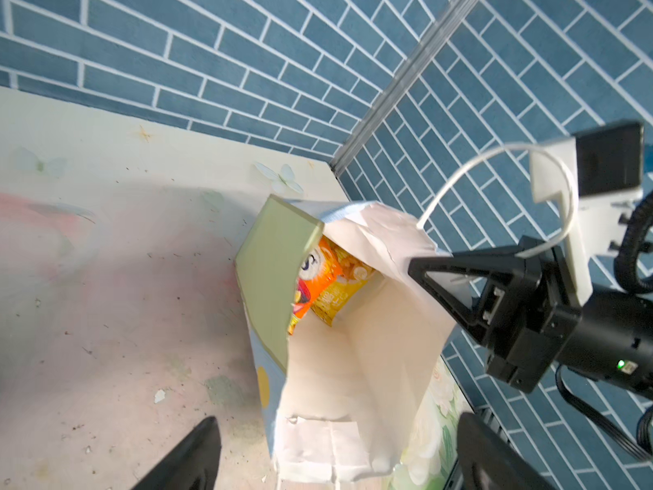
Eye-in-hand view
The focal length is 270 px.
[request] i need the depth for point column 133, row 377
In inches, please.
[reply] 10.8
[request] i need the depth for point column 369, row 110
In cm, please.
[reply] 76.2
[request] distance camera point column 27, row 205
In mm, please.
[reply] 310
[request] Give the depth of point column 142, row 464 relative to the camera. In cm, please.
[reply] 23.9
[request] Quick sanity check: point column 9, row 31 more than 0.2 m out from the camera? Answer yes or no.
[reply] yes
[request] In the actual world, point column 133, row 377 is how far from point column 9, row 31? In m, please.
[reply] 0.390
